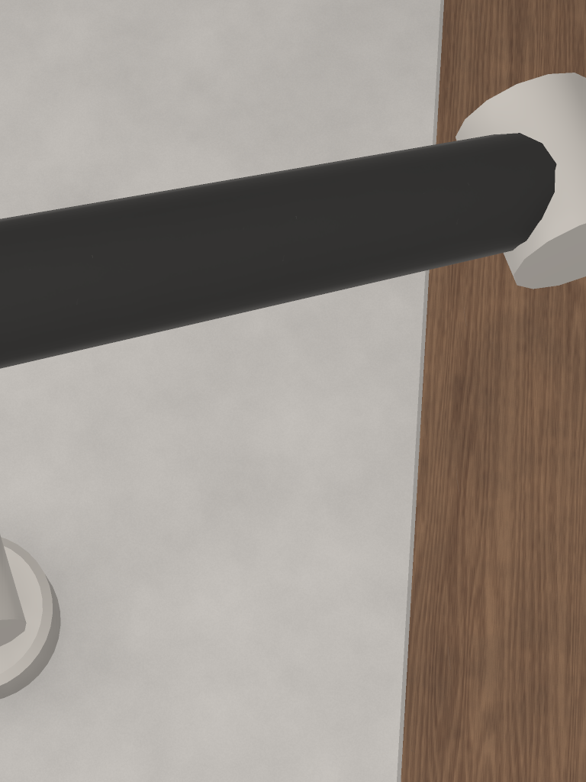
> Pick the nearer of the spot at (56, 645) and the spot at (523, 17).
It's the spot at (56, 645).
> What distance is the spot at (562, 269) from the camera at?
Somewhere near 25.0 inches.
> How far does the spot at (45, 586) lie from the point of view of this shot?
The depth is 30.1 inches.
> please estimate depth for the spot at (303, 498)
Around 32.0 inches.
